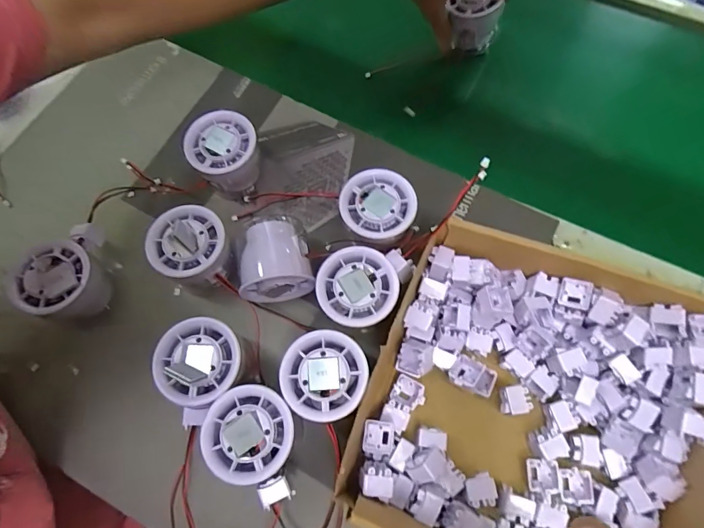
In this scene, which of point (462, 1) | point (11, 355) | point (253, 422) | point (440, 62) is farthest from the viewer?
point (440, 62)

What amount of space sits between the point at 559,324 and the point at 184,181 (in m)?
0.347

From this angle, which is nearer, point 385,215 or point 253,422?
point 253,422

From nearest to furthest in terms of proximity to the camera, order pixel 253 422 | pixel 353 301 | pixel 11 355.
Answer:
1. pixel 253 422
2. pixel 353 301
3. pixel 11 355

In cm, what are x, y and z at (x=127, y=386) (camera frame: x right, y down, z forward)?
(-17.9, 9.8, 34.3)

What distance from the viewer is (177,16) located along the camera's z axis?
30.2 cm

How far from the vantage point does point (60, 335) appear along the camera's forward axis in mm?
352

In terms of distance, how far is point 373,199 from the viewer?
0.333m

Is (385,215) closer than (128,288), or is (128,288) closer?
(385,215)

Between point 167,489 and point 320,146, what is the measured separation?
0.314 m

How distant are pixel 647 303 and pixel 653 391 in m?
0.059

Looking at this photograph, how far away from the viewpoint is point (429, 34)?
0.484 m

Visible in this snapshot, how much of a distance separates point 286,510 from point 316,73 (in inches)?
18.29

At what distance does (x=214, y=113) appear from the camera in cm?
36.0

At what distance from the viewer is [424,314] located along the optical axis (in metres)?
0.305

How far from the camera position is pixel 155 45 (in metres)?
0.449

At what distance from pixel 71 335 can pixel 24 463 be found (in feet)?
0.334

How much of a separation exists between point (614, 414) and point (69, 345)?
1.368 ft

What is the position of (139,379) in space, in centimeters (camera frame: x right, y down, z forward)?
(-17.2, 9.3, 34.5)

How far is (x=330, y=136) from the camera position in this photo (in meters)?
0.416

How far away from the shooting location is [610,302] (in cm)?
29.2

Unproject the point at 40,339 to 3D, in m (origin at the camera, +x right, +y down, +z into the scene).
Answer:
(-0.255, 0.062, 0.351)

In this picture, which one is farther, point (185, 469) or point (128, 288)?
point (128, 288)
